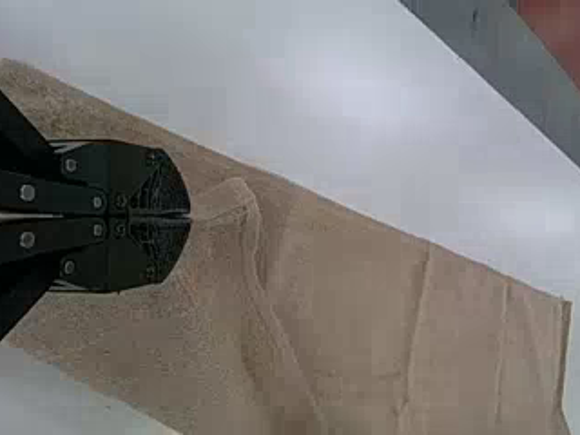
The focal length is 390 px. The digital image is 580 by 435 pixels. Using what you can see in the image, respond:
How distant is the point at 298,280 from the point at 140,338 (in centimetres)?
13.2

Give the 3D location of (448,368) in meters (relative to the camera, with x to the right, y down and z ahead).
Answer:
(0.190, 0.181, 0.455)

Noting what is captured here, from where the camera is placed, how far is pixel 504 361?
0.520m

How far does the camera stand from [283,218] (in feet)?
1.117

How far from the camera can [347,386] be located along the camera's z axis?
14.58 inches

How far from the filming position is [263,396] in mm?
321

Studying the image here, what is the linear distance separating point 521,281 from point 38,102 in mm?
605

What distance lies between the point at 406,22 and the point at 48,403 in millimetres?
483

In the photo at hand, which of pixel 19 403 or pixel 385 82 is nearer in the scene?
pixel 19 403

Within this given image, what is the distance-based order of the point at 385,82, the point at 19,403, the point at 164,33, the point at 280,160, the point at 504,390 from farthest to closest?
the point at 504,390 → the point at 385,82 → the point at 280,160 → the point at 164,33 → the point at 19,403

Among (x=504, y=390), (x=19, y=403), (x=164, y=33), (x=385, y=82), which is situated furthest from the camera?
(x=504, y=390)

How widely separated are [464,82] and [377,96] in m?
0.165

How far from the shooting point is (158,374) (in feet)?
0.929

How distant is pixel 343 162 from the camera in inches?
15.24

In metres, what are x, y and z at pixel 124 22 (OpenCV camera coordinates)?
(-0.117, -0.139, 0.287)

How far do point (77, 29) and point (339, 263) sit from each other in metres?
0.273

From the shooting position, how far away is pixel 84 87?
27.2cm

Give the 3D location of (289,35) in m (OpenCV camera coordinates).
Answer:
(0.000, -0.167, 0.358)

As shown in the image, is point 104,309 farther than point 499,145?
No

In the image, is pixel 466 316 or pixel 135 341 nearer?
pixel 135 341

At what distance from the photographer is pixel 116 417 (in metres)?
0.276

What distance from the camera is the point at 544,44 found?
2355 mm

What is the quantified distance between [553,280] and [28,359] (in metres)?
0.697
